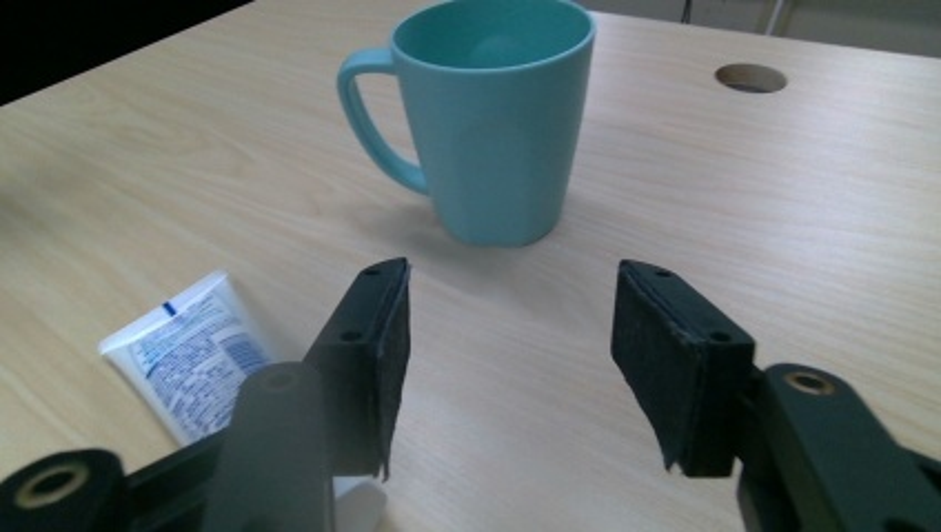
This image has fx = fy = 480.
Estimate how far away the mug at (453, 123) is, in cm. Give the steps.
True size: about 11.2 cm
Opposite edges: (349, 123), (580, 123)
Size in the image = 580 - 349 = 231 px
Depth = focal length * true size / size in the image = 480 * 11.2 / 231 = 23.3 cm
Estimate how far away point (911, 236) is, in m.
0.241
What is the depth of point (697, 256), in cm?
24.2
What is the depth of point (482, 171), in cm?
21.6
